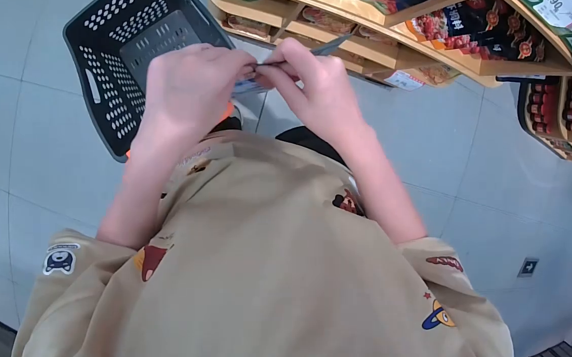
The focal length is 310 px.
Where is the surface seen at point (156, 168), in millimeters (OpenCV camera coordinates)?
(-113, -8, 255)

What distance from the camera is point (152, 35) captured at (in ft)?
3.60

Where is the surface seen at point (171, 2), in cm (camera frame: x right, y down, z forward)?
(-43.7, -68.3, 101.3)

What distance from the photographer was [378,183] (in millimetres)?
322

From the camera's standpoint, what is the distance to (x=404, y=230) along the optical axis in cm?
34.9

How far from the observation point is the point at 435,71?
38.73 inches

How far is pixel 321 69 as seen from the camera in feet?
0.80

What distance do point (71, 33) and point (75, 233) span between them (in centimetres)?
73.3

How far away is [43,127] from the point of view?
125.1 cm

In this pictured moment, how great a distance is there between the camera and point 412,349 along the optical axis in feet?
0.62

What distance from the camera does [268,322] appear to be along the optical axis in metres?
0.17

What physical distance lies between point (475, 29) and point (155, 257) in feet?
2.50

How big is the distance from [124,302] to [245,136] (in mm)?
300

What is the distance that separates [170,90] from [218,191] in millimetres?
191

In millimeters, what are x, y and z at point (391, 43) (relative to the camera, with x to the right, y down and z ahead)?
(376, -456, 959)

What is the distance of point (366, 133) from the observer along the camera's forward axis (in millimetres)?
306

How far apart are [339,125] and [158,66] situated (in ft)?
0.54

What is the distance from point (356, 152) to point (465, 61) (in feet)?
2.30
